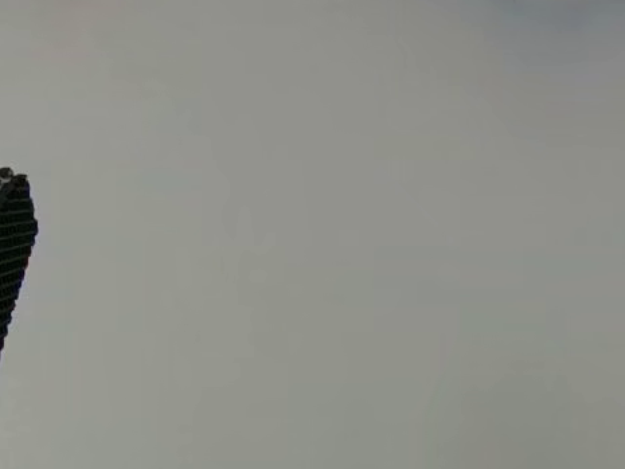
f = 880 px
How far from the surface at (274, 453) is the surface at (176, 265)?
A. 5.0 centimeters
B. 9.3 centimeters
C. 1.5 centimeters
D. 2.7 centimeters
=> B
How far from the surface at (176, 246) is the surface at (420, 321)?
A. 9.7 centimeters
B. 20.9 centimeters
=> A
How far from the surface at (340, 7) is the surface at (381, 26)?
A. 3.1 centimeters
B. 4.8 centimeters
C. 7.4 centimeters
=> A
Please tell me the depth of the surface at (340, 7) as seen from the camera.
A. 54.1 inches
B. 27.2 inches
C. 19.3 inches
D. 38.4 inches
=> C
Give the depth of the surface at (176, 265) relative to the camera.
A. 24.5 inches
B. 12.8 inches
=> B
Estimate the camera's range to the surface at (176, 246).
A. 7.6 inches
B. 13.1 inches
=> B
